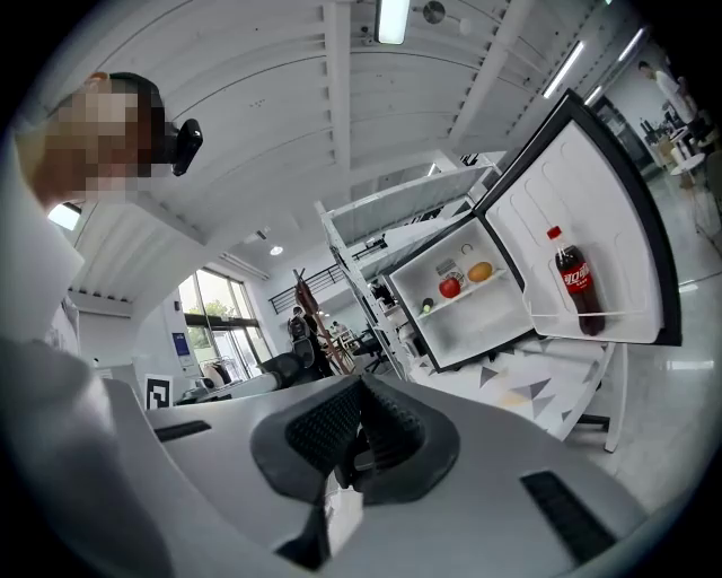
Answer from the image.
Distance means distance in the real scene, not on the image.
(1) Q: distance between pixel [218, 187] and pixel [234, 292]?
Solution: 16.9 feet
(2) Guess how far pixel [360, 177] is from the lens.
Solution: 6.2 feet
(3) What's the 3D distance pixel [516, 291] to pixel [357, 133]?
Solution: 6.9 feet
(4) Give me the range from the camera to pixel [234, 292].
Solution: 17.1 feet
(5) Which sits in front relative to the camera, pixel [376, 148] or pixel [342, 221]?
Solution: Pixel [342, 221]
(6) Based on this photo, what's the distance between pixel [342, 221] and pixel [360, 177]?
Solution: 3.5 feet
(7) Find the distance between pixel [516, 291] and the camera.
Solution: 1.8 feet
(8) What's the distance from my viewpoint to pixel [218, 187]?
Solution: 4.1 feet
